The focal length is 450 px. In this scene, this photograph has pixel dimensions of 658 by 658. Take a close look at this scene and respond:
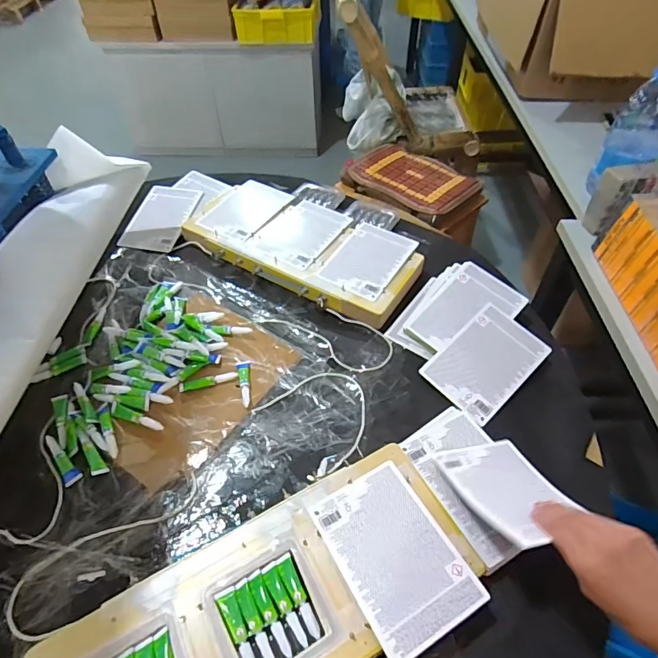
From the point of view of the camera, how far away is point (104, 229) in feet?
2.165

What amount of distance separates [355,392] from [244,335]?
0.197 meters

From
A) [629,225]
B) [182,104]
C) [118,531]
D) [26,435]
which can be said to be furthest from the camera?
[182,104]

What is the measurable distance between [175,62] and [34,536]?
234.5 cm

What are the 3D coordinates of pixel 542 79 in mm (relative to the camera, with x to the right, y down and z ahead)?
(564, -660, 1192)

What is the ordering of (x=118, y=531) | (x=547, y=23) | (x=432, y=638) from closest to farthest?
(x=432, y=638)
(x=118, y=531)
(x=547, y=23)

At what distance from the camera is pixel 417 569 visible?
1.514 ft

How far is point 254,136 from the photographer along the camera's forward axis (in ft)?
8.024

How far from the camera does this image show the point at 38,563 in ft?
1.651

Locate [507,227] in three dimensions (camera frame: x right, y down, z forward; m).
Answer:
(0.837, -0.477, 2.114)

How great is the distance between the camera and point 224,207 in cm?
87.3

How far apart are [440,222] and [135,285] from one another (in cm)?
77.3

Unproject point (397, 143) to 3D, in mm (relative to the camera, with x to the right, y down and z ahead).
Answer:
(223, -603, 1467)

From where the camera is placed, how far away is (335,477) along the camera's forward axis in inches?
21.07

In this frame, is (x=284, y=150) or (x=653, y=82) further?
(x=284, y=150)

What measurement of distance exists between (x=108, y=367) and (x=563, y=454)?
637mm

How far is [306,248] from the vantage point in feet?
2.607

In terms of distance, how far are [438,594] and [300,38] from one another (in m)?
2.278

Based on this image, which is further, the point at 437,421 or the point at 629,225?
the point at 629,225

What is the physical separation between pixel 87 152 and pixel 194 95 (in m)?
1.953

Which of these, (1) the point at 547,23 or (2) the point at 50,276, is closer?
(2) the point at 50,276

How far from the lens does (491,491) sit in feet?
1.628

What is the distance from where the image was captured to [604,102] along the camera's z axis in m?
1.182
